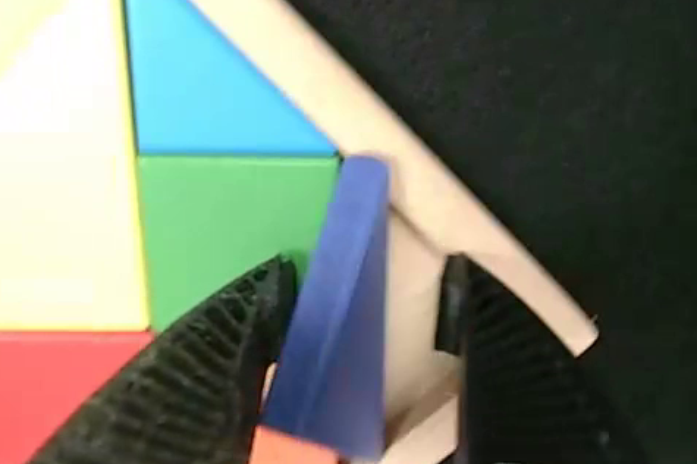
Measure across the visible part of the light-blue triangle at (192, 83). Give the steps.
Actual size: about 2.4 cm
Endpoints: (136, 139), (232, 44)
Size in the image = sqrt((232 - 136)^2 + (139 - 44)^2) = 135 px
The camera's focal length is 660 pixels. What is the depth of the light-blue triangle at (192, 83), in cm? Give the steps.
Depth = focal length * actual size / size in the image = 660 * 2.4 / 135 = 11.7 cm
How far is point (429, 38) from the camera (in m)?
0.12
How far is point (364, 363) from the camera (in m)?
0.12
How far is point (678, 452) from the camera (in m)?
0.15
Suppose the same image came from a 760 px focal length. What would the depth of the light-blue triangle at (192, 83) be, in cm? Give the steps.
Depth = focal length * actual size / size in the image = 760 * 2.4 / 135 = 13.5 cm
